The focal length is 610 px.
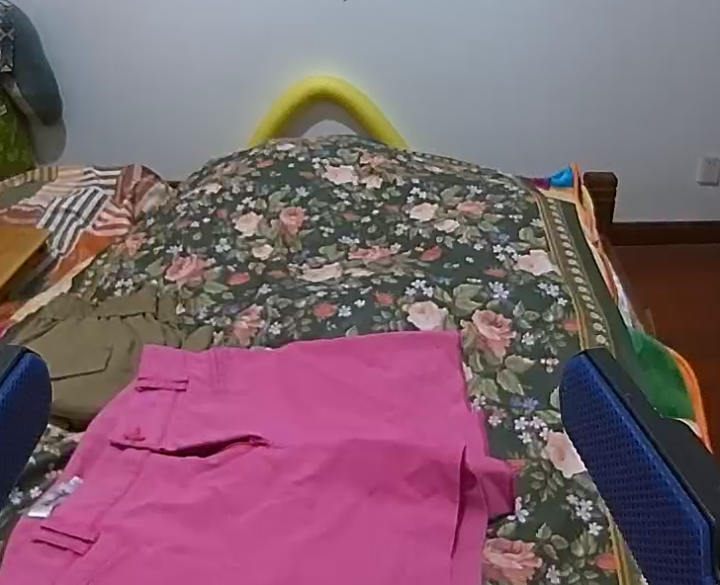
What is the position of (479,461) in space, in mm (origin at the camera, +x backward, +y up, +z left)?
(-429, -125, -87)

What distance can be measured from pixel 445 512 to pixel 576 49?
5.065ft

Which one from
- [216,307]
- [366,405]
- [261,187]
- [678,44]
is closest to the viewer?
[366,405]

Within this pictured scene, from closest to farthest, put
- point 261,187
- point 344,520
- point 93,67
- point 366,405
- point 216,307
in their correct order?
point 344,520 → point 366,405 → point 216,307 → point 261,187 → point 93,67

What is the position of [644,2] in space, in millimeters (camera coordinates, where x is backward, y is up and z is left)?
(-1474, 788, -842)

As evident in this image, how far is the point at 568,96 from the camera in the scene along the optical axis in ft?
5.420

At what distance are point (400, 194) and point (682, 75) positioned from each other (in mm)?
1240

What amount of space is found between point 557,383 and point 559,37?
52.03 inches

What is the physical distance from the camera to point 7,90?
5.287 feet

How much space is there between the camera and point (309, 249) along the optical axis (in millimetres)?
803

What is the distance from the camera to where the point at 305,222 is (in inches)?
33.81

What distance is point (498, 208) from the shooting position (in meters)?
0.822

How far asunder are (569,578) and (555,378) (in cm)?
22.9

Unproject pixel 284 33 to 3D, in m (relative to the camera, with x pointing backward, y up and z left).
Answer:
(-1.615, 0.734, 0.210)

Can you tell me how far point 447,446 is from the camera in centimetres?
41.8

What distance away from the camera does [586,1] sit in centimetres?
149.4

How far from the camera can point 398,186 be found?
923 millimetres

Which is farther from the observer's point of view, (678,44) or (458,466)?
(678,44)

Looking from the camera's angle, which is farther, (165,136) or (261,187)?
(165,136)

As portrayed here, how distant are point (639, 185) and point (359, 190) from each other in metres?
1.256

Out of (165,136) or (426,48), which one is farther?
(165,136)

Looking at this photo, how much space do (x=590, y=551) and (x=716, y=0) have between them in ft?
5.596

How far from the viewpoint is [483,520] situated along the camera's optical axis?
41.1cm
